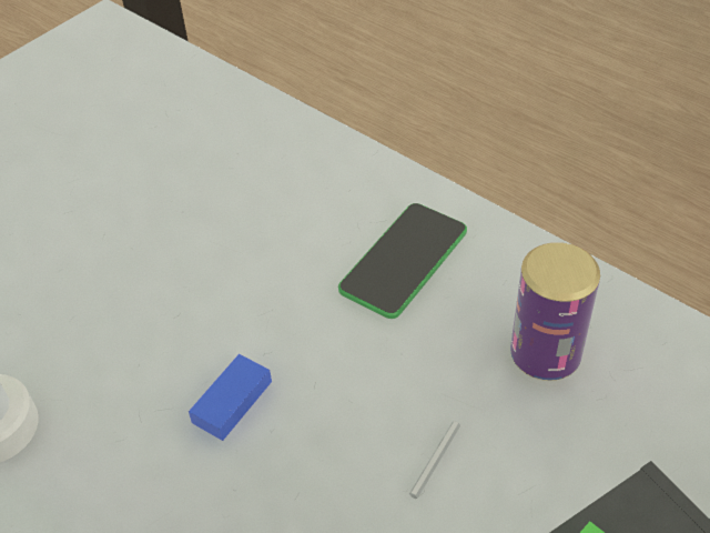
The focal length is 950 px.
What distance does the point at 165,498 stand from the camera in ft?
2.66

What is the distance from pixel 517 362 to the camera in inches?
34.56

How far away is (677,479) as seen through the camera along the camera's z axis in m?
0.80

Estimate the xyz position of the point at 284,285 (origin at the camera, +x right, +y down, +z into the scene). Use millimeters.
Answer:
(-71, 20, 964)

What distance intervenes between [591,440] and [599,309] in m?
0.15

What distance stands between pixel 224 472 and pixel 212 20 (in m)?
2.15

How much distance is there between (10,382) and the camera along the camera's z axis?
2.803ft

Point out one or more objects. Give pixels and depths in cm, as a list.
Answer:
- can (554, 310): 79.6 cm
- block (230, 396): 85.2 cm
- phone (402, 260): 97.0 cm

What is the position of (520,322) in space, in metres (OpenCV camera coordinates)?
(0.146, 0.049, 0.839)

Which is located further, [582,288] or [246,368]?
[246,368]

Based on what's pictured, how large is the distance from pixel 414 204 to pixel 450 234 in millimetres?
58

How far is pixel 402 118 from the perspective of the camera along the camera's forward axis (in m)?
2.44

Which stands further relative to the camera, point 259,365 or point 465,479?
point 259,365

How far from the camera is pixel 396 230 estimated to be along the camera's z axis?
999mm

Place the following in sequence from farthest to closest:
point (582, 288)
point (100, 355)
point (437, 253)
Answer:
point (437, 253) → point (100, 355) → point (582, 288)

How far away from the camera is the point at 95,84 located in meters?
1.20

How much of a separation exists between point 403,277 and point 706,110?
172.6 cm

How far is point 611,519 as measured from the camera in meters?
0.47
